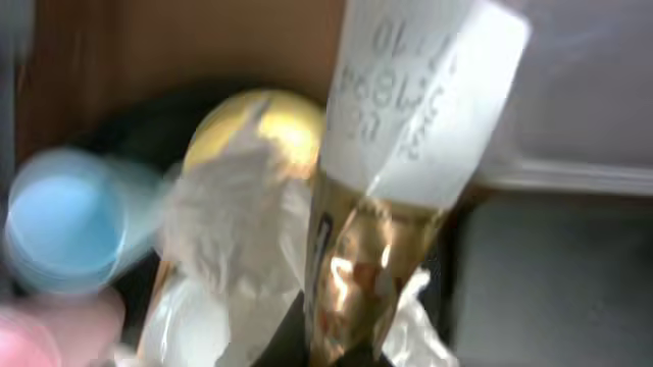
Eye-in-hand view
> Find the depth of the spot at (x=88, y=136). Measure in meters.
0.283 meters
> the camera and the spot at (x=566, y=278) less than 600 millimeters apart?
Yes
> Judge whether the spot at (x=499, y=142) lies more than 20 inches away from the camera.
No
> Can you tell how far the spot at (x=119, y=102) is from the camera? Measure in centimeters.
28.9 centimeters
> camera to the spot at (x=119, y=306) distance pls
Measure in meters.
0.295 meters
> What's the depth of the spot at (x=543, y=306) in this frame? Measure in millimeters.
278 millimeters
